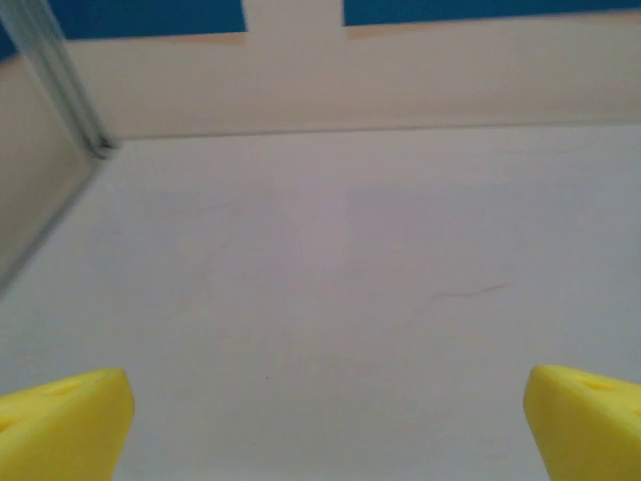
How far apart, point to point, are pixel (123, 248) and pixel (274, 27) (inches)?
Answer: 13.2
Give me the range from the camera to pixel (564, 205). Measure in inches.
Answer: 16.4
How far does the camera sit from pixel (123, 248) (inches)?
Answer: 16.6
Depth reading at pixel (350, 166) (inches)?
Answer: 19.8
